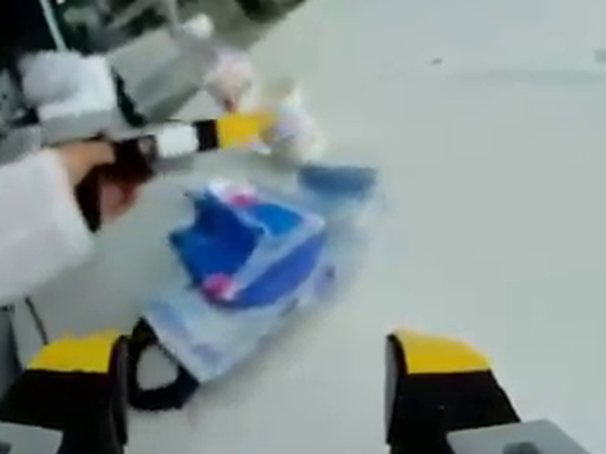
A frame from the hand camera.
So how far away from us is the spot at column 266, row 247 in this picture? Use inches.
11.5 in
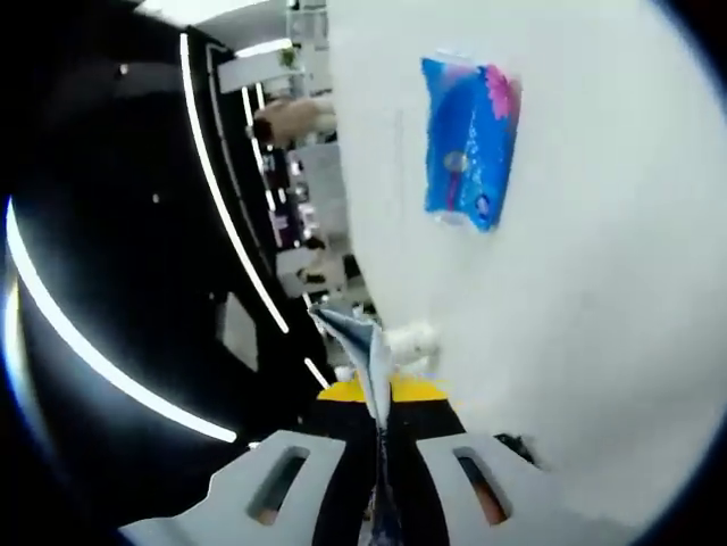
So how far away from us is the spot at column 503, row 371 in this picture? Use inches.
7.9 in
